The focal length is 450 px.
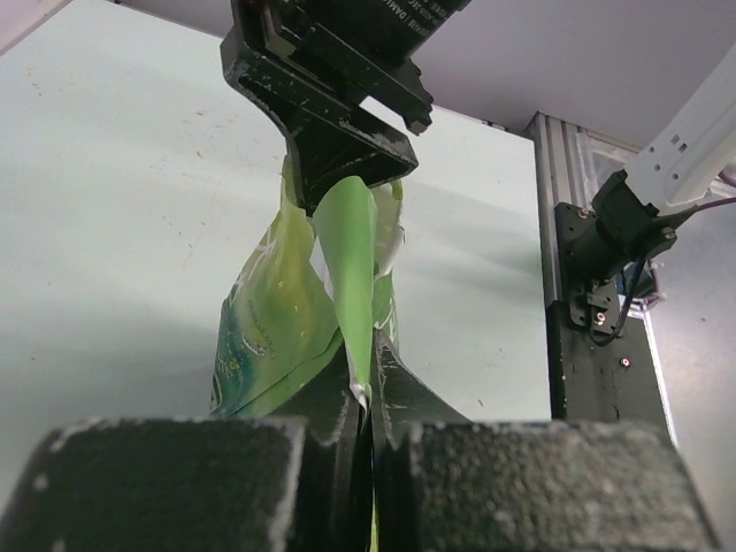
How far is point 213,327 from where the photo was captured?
1.351 feet

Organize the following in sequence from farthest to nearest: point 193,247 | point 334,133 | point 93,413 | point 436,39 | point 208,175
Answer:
1. point 436,39
2. point 208,175
3. point 193,247
4. point 93,413
5. point 334,133

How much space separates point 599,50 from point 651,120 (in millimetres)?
165

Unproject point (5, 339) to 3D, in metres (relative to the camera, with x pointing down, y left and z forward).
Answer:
(0.046, 0.299, 0.361)

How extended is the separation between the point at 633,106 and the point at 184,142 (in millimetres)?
686

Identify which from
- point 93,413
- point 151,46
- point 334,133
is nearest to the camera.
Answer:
point 334,133

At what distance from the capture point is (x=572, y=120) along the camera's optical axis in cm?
75.9

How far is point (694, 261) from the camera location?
0.644 meters

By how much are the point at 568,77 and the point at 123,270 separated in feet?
2.255

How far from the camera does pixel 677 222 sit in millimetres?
454

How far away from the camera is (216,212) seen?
18.98 inches

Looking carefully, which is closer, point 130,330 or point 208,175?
point 130,330

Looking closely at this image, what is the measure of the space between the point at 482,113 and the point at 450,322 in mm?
454

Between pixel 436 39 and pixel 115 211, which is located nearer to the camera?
pixel 115 211

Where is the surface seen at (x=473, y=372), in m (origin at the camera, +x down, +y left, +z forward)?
(0.091, -0.102, 0.458)

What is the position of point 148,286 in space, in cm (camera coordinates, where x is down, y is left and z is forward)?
(0.4, 20.9, 41.6)

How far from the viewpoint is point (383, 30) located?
17.3 cm

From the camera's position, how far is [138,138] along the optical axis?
0.510 meters

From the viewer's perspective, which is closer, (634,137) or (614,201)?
(614,201)

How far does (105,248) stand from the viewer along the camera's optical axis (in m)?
0.426

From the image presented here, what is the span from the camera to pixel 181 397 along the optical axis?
37.3 cm

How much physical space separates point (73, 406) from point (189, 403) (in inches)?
3.35

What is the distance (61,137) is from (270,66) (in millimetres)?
453
